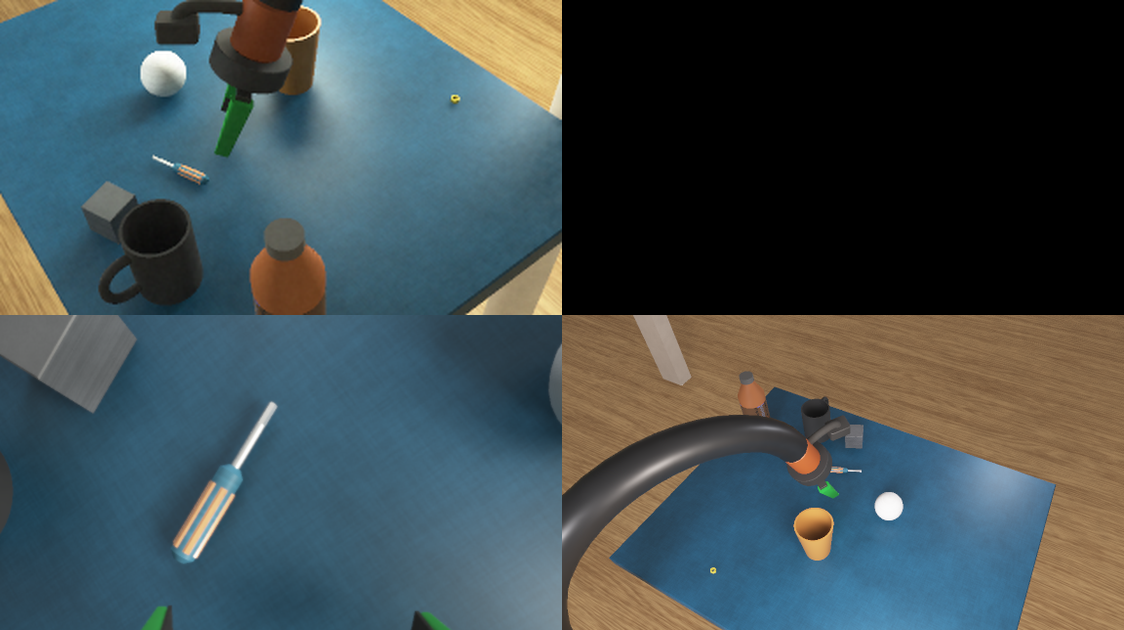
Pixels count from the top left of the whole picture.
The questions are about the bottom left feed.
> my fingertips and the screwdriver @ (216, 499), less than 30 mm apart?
No.
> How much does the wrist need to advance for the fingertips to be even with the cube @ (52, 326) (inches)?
About 1.8 in, forward only.
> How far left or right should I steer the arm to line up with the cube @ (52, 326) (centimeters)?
That's 8.6 cm left.
